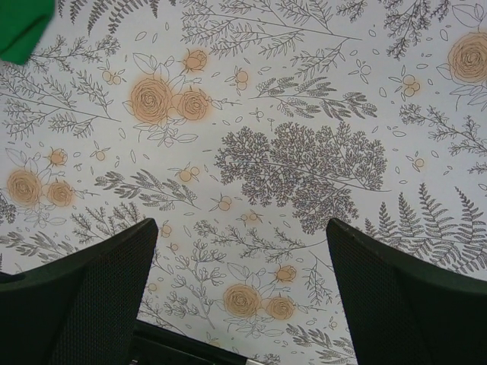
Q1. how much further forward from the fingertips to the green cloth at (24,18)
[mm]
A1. Something like 212mm.

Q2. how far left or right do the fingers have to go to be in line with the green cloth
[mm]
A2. Close to 202mm left.

